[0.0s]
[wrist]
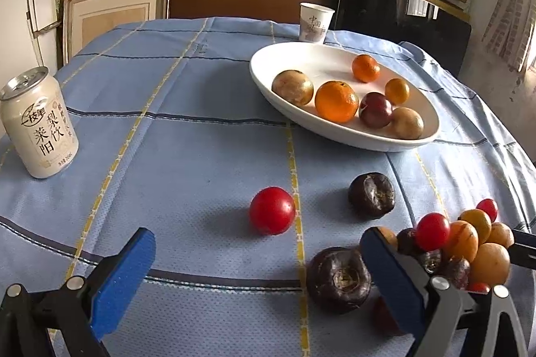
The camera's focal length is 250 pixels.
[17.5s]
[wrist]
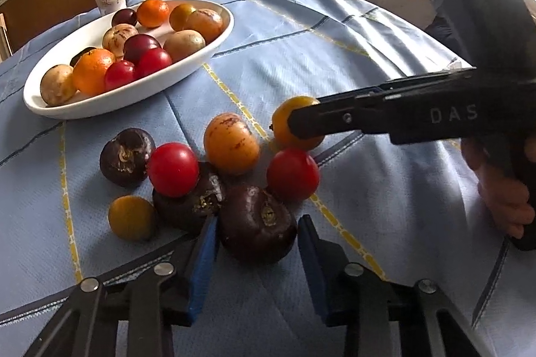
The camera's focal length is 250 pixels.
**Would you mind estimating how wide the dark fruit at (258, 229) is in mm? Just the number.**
39

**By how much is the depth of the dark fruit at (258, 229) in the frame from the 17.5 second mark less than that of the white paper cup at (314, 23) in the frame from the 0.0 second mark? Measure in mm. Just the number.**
337

